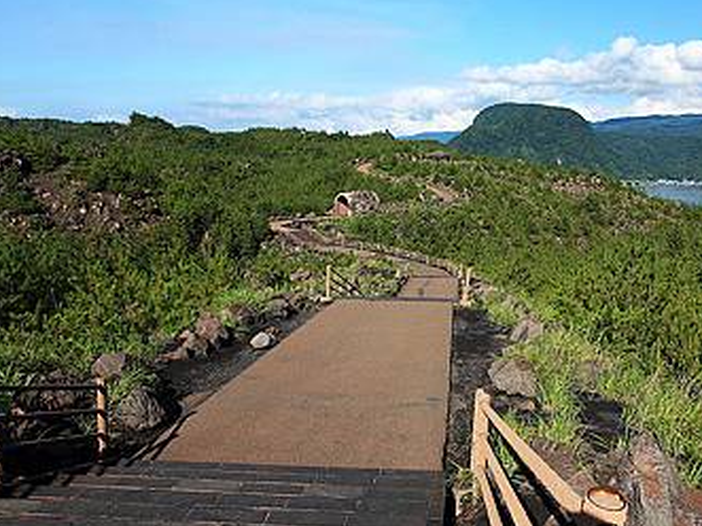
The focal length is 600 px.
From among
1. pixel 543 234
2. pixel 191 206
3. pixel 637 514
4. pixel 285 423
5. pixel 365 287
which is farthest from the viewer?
pixel 543 234

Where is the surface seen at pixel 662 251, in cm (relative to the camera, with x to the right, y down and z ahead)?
(739, -29, 1327)

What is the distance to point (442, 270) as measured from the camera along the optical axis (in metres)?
18.4

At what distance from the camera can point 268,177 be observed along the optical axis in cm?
4200

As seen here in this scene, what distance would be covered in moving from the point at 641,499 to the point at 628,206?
1429 inches

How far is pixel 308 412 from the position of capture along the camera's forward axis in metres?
6.07

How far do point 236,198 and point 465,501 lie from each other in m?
30.3

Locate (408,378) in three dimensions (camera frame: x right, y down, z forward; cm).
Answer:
(70, 136, 703)

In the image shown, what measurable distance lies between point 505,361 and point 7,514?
4647 mm

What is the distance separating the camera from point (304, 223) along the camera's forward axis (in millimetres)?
29583

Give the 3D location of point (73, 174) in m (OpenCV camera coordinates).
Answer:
(-10.30, -3.32, 25.15)

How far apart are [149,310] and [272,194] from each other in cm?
2546

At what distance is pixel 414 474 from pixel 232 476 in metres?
1.33

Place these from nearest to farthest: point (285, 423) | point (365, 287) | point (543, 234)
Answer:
point (285, 423)
point (365, 287)
point (543, 234)

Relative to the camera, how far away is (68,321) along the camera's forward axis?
10.7 metres

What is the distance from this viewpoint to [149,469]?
483cm

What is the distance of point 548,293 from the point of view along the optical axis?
11.1 meters

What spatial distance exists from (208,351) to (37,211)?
1727 cm

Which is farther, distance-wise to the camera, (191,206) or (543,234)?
(543,234)

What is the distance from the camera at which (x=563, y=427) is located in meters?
4.34

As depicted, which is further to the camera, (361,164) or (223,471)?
(361,164)

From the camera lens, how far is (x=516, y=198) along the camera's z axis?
1359 inches

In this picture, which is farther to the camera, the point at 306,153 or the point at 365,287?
the point at 306,153
